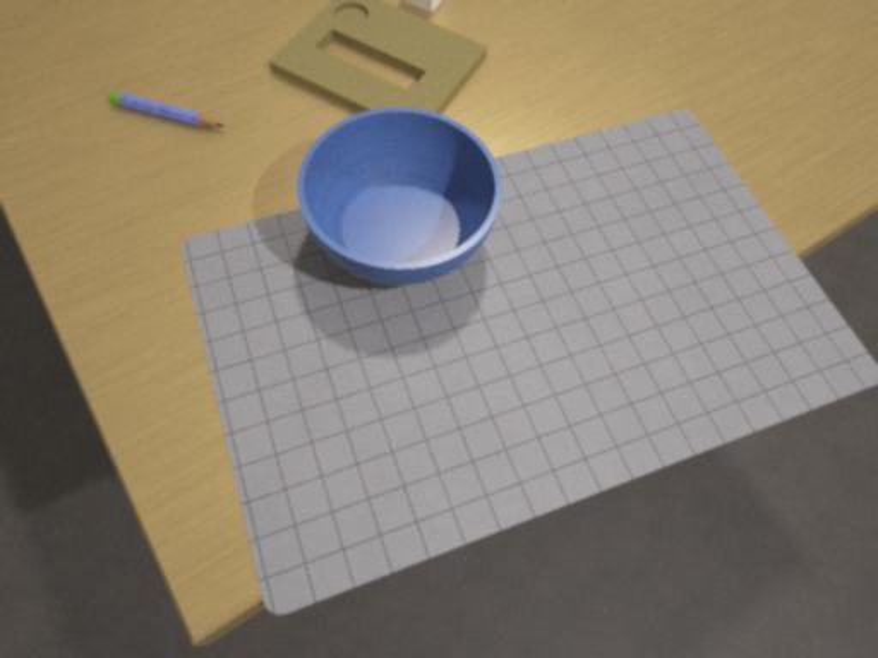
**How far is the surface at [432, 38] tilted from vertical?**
90 degrees

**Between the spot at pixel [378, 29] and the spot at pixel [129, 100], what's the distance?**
19 centimeters

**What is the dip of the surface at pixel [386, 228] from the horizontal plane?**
0 degrees

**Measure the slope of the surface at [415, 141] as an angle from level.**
71 degrees

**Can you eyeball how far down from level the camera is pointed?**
63 degrees

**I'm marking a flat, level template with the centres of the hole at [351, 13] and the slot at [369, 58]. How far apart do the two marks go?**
5 centimeters

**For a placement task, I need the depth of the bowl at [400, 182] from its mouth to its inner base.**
4 centimeters

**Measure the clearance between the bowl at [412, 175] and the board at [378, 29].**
3 centimeters

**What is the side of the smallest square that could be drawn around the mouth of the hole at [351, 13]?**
3 centimeters

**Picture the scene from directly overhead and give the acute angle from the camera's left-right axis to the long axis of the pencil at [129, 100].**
16 degrees

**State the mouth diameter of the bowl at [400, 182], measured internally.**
11 centimeters

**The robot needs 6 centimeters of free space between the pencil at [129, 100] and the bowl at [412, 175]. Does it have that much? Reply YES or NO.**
YES

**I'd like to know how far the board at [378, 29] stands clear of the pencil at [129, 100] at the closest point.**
6 centimeters

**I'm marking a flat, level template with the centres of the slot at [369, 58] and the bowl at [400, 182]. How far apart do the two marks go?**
16 centimeters

